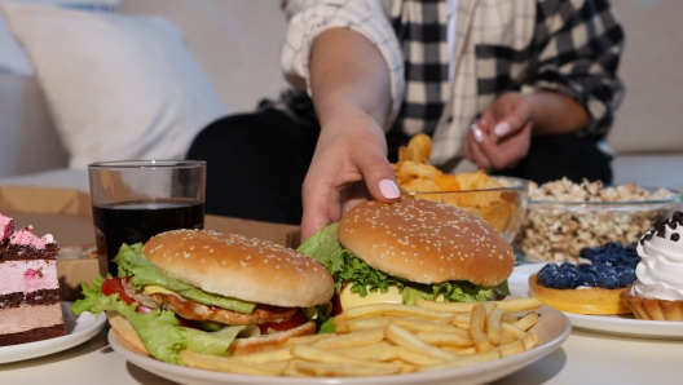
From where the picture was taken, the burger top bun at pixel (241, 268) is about 24.4 in away.
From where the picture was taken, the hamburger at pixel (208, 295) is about 24.6 in away.
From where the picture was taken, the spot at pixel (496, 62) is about 51.0 in away.
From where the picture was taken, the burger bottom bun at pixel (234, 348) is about 24.2 in away.
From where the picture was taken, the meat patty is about 24.6 in away.
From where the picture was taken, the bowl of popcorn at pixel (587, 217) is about 36.8 in away.
